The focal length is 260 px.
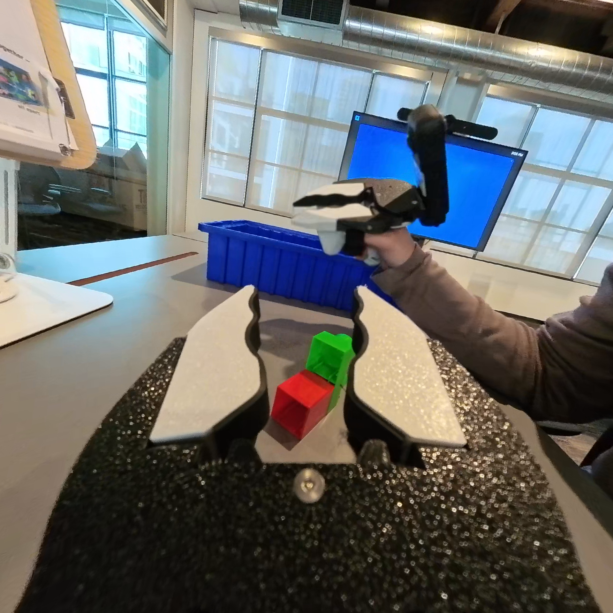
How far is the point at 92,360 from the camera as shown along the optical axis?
0.738 feet

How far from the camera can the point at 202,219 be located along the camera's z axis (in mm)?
4160

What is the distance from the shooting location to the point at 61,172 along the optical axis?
2.820m

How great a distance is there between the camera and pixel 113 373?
21.6 centimetres

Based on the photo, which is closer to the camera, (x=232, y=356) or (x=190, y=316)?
(x=232, y=356)

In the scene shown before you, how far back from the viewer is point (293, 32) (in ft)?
9.111

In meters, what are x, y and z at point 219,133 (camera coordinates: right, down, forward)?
(-1.303, -2.603, 3.865)

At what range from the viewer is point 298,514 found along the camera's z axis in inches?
1.80

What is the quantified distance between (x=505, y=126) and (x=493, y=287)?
7.308ft

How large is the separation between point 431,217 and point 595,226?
5472 mm

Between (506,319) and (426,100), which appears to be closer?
(506,319)

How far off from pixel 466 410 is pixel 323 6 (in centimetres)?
390.3

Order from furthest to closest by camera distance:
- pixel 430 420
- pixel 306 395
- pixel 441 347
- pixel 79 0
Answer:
pixel 79 0 > pixel 306 395 > pixel 441 347 > pixel 430 420

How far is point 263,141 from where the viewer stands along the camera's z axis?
385.7cm

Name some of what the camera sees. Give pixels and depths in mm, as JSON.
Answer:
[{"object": "blue plastic bin", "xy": [282, 262], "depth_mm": 460}, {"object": "red block", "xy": [300, 406], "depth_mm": 186}, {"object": "grey table", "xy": [99, 365], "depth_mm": 222}, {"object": "green block", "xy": [326, 356], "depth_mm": 214}]

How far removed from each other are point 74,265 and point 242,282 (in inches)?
10.50

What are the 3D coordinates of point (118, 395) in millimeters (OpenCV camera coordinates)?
(-143, 68, 196)

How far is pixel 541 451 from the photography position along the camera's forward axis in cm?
24.0
